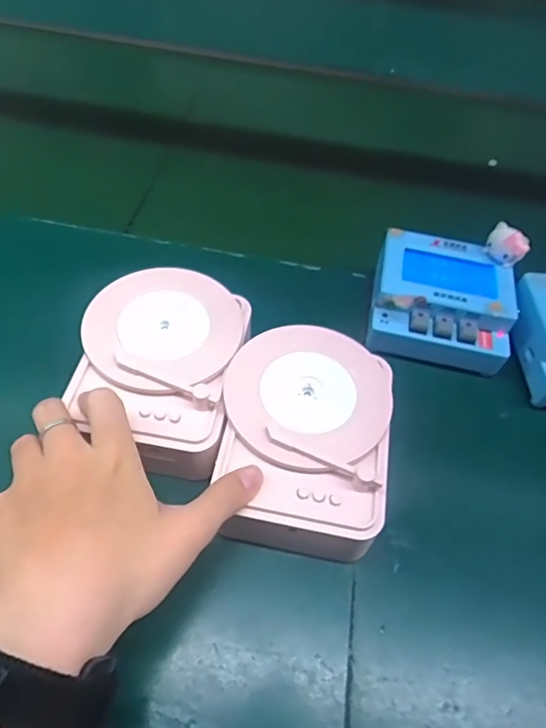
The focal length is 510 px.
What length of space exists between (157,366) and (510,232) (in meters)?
0.273

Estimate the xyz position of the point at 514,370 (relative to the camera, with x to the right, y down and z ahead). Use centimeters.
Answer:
(18.7, 0.5, 39.4)

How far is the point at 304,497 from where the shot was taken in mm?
279

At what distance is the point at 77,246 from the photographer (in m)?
0.460

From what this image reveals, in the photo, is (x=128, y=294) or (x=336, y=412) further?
(x=128, y=294)

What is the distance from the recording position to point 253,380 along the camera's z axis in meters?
0.315

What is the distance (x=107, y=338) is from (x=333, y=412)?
149 millimetres

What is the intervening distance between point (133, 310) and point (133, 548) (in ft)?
0.550

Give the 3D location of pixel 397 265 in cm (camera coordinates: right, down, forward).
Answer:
(9.6, -7.6, 39.4)

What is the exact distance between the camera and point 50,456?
259mm

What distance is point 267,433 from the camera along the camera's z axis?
0.290 m

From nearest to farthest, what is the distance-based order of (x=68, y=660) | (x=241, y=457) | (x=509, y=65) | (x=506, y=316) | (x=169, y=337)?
(x=68, y=660), (x=241, y=457), (x=169, y=337), (x=506, y=316), (x=509, y=65)

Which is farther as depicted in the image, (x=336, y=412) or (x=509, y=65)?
(x=509, y=65)

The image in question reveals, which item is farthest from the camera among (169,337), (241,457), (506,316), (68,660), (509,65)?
(509,65)

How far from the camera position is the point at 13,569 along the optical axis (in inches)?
7.96

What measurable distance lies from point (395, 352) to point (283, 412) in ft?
0.434

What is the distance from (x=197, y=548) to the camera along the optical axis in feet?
0.775

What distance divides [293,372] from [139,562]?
0.488 ft

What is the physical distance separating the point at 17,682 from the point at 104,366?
0.174 meters

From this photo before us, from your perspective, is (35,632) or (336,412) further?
(336,412)

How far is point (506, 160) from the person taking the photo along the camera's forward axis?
821 millimetres

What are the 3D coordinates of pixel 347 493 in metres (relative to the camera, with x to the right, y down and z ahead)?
(0.041, 0.071, 0.282)

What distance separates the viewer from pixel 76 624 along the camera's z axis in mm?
190
